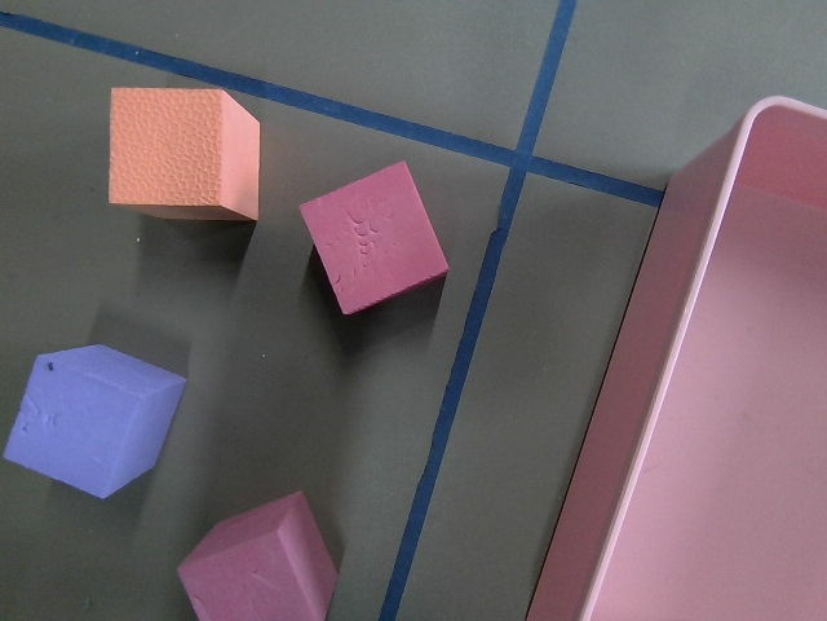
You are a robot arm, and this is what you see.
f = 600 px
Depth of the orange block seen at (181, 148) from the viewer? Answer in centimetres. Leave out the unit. 30.9
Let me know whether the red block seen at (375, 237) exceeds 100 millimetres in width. nope
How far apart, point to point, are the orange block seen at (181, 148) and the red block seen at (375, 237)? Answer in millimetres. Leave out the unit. 110
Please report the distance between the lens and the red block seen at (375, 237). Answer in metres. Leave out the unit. 0.309
